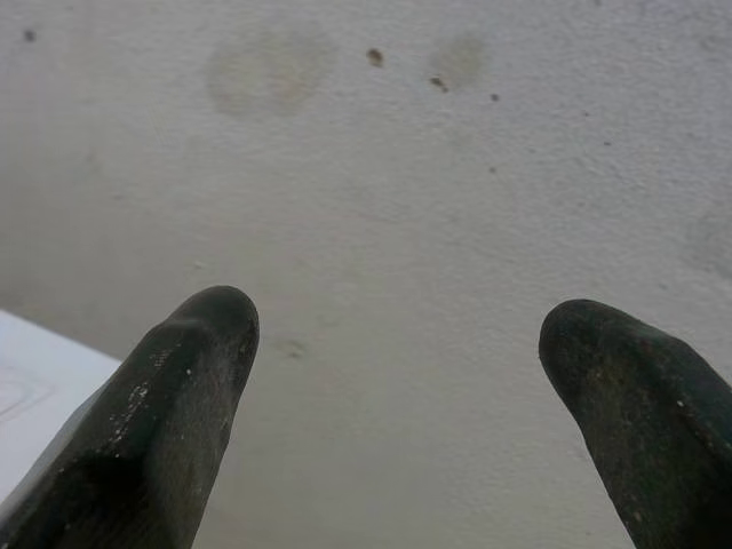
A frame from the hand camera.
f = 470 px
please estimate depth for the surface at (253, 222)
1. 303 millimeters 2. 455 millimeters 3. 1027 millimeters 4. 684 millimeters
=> 1
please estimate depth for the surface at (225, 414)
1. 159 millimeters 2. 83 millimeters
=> 2
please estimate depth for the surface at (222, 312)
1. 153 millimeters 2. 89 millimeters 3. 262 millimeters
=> 2
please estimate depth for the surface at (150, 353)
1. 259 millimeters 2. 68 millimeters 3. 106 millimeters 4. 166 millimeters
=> 2
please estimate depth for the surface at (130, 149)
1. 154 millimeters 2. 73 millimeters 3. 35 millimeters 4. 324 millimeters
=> 4
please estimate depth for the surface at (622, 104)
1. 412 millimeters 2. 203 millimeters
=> 2
